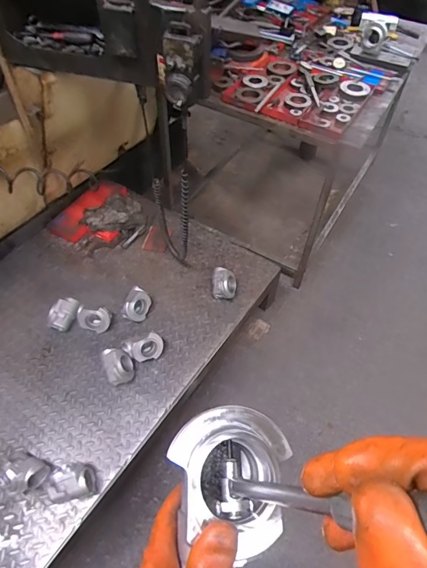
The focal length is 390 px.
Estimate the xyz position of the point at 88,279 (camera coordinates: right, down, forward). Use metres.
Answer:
(-0.520, -0.019, 1.644)

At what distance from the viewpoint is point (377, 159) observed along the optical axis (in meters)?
2.41

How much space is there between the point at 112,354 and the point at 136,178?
79.6 centimetres

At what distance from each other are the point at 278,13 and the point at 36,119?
4.625ft

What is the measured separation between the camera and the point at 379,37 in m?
1.64

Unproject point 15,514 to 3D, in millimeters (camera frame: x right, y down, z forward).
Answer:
(-579, 676, 1154)

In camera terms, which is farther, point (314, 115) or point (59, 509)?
point (314, 115)

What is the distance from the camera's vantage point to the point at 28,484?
3.865 ft

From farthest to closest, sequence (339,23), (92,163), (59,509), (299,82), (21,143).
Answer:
(339,23)
(92,163)
(299,82)
(21,143)
(59,509)

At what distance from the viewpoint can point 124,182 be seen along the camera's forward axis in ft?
5.58

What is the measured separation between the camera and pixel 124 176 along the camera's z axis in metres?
1.70

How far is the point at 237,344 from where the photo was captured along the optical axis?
1718mm

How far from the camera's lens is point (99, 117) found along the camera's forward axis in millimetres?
1475

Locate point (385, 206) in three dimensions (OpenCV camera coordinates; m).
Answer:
(1.143, -0.514, 2.545)

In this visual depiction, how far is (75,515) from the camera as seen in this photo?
1128 mm

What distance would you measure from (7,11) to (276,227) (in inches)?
51.84

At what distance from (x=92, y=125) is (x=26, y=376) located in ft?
3.14

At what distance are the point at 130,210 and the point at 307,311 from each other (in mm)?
916

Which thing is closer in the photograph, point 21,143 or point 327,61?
point 21,143

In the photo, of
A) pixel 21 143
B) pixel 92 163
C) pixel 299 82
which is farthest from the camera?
pixel 92 163

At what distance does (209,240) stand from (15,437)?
101.7cm

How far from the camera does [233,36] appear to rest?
4.936 ft
